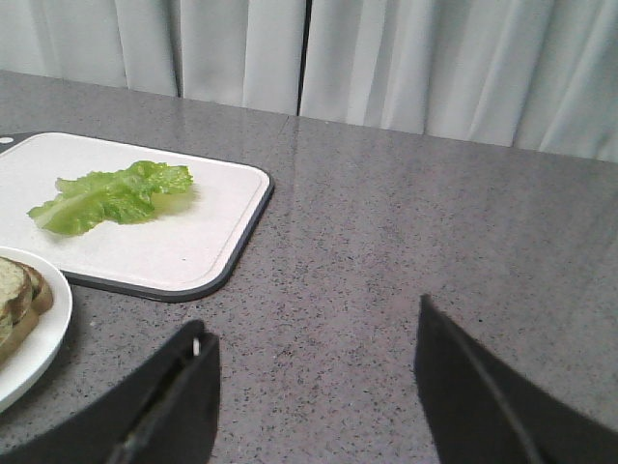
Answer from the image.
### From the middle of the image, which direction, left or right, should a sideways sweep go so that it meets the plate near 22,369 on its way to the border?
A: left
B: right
A

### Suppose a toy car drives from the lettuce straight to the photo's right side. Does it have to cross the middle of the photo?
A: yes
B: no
A

